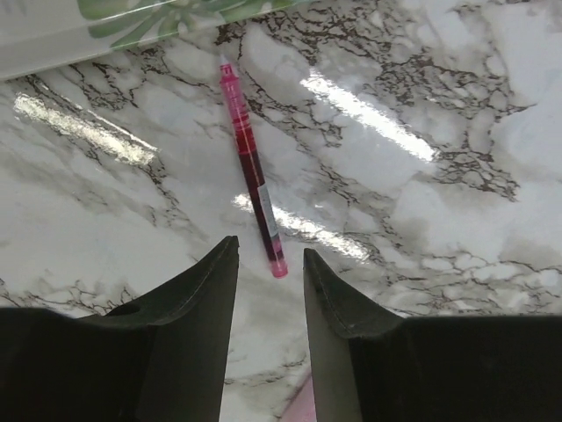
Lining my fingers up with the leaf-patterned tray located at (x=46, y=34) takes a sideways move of 84 mm to the left.
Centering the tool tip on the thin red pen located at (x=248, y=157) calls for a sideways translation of 10 mm to the left.
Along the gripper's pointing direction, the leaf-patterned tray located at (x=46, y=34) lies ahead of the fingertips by 54 mm.
